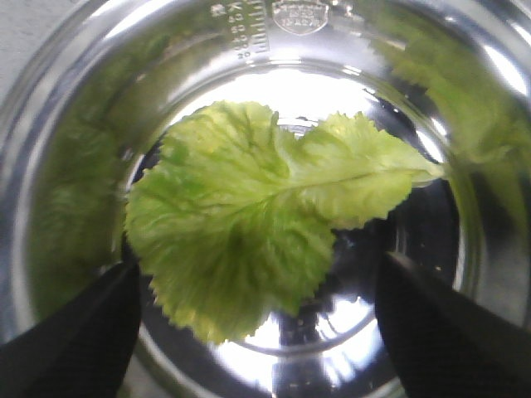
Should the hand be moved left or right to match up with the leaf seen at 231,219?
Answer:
Left.
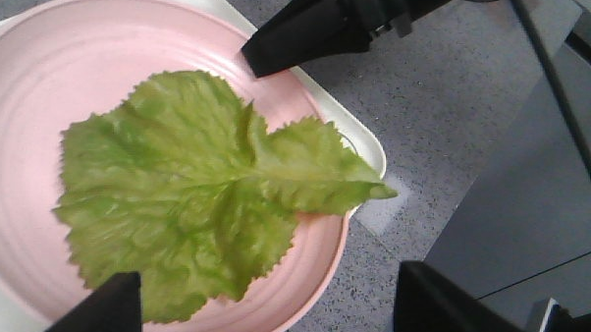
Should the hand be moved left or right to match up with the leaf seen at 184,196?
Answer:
Left.
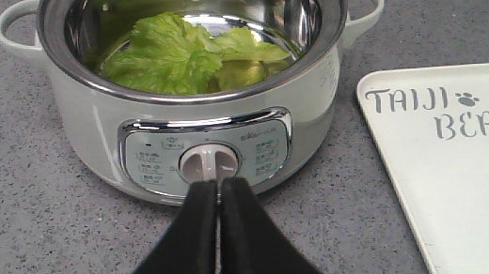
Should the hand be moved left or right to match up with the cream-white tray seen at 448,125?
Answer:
Right.
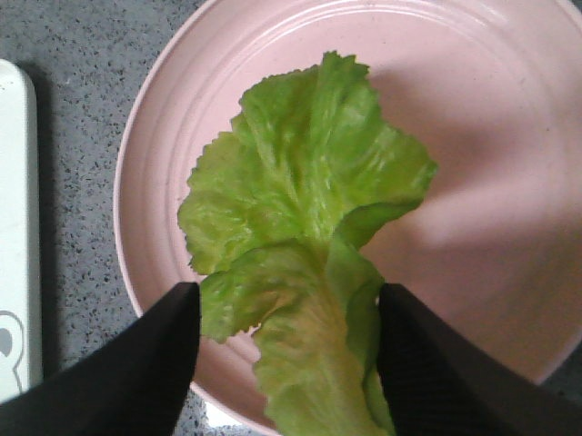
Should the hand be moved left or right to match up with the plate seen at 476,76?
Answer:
Right.
